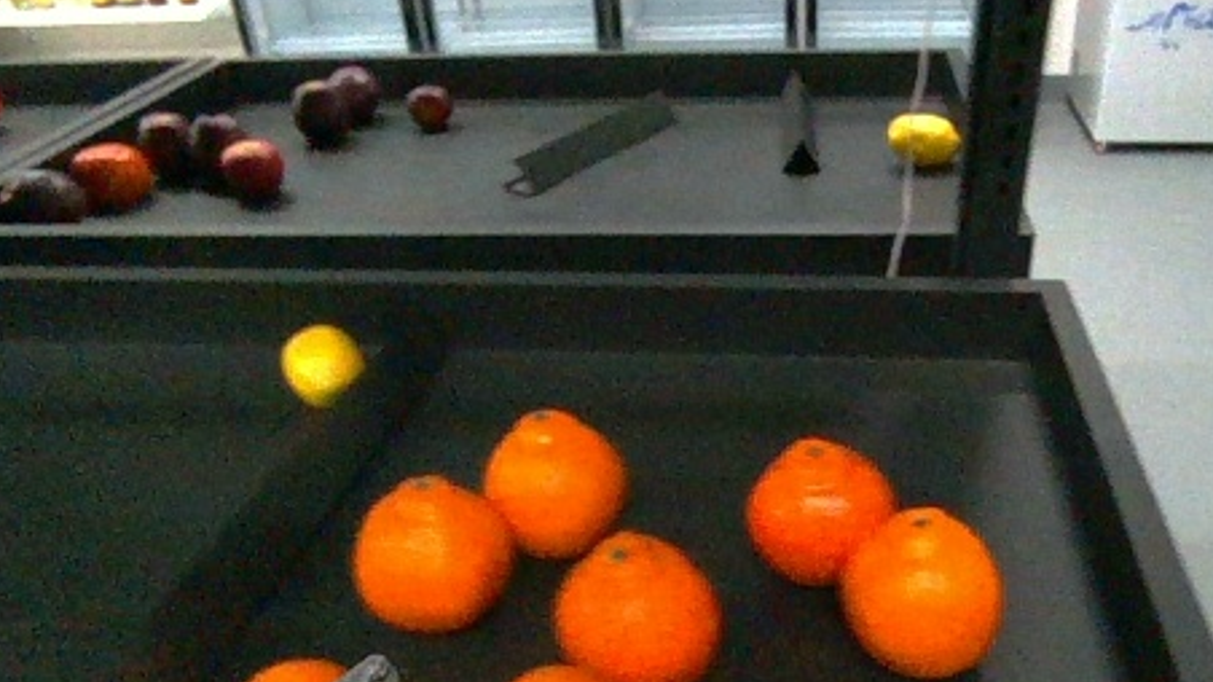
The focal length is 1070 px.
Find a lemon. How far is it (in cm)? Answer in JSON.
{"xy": [318, 358], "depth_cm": 90.0}
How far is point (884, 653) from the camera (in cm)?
62.3
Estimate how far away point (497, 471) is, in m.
0.74
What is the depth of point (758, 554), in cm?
76.0
